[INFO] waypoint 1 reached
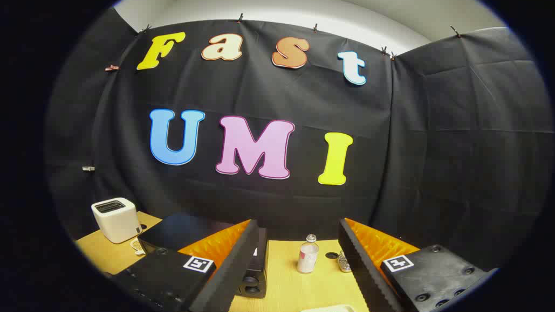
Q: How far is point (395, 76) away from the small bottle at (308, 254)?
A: 1.247 m
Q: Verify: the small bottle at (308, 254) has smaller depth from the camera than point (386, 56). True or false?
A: True
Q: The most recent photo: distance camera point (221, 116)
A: 0.813 m
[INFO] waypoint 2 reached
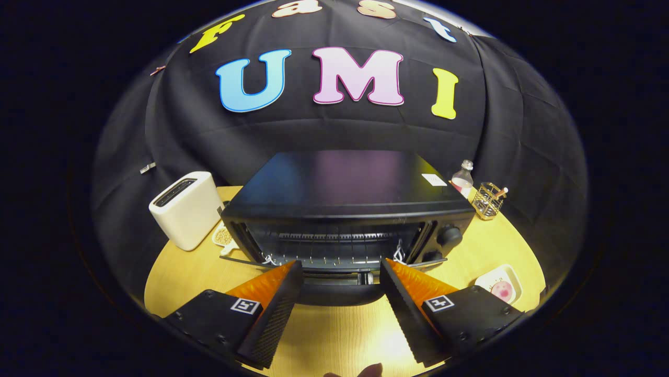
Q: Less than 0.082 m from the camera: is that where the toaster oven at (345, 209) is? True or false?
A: False
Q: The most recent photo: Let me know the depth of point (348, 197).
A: 0.212 m
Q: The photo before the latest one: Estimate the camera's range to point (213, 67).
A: 0.782 m
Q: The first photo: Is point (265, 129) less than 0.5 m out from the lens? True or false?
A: False
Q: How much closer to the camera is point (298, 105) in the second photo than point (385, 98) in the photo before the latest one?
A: 0.323 m
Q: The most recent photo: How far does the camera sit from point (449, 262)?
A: 0.334 m
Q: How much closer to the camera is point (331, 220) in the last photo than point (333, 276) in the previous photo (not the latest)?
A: 0.289 m
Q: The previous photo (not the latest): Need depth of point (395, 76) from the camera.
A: 0.870 m
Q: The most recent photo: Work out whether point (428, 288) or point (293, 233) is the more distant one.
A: Point (293, 233)
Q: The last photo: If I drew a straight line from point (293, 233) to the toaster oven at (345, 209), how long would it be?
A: 0.189 m
